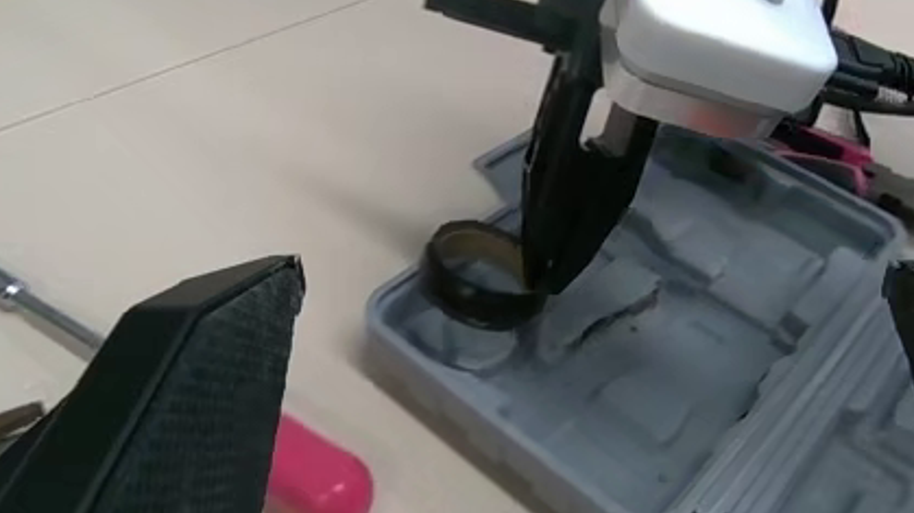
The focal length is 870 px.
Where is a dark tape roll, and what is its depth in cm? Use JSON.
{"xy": [461, 245], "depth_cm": 27.8}
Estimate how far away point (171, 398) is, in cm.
6.7
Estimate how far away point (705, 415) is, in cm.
27.4
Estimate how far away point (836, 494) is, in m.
0.256
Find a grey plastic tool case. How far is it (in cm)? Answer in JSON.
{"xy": [718, 376], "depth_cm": 28.9}
